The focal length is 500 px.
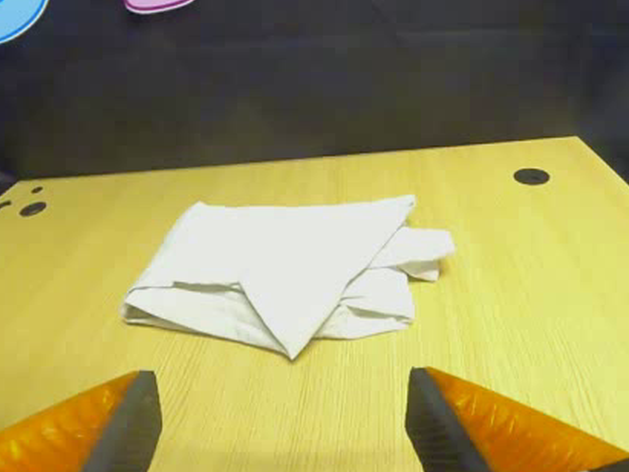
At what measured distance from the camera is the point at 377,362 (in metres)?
0.43

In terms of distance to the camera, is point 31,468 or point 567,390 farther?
point 567,390

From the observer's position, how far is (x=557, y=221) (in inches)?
22.57

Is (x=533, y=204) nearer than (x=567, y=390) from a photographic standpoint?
No

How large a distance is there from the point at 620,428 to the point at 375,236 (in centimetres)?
34.5

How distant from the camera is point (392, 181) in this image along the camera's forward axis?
0.72m

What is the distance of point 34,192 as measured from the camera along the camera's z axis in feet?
2.81

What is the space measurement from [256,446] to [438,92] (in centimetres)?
61.8

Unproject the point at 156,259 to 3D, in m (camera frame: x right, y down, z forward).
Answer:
(-0.186, 0.035, 0.560)

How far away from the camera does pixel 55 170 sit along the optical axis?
86.0cm

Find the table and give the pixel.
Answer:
[596, 344]

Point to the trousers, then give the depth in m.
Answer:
[280, 270], 0.511 m

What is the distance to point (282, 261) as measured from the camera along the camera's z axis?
521mm

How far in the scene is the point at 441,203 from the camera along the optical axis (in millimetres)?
652

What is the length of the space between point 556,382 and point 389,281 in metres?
0.21

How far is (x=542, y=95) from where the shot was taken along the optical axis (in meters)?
0.71

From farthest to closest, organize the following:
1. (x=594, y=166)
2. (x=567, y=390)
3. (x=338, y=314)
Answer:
(x=594, y=166) → (x=338, y=314) → (x=567, y=390)

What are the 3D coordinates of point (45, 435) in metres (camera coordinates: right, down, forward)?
(-0.067, 0.062, 0.104)

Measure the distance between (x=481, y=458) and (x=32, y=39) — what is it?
0.85 meters
